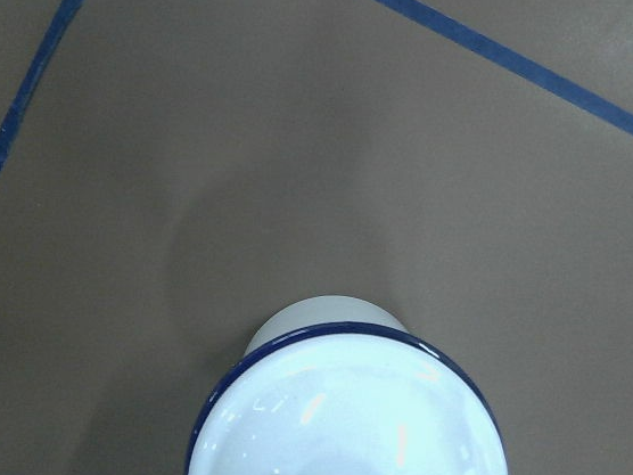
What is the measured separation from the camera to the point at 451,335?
28.1 centimetres

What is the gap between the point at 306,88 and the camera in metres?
0.272

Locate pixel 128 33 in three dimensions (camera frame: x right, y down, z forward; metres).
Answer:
(-0.096, -0.104, 0.268)

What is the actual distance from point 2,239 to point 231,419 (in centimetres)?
17.3

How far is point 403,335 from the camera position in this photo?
18.1 cm

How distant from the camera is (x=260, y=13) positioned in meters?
0.269

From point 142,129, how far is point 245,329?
11.7cm

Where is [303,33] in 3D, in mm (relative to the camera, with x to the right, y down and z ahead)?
(-7, -105, 270)

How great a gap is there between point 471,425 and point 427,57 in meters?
0.183

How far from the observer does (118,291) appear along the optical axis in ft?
0.903

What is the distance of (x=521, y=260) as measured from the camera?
280 millimetres

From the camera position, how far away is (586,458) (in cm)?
28.7

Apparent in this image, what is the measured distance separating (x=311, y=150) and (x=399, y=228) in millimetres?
61

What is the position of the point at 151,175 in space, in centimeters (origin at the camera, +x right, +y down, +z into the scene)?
(-8.5, -3.2, 27.3)

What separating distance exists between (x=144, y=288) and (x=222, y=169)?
74 millimetres

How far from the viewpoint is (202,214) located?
0.274 meters

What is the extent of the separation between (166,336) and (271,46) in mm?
160

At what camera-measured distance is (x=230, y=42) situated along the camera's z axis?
270 millimetres
